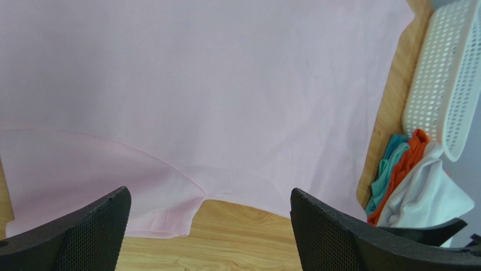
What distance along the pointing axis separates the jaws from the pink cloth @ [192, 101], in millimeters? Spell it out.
One hundred thirty-one millimetres.
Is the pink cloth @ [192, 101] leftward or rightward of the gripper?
Left.
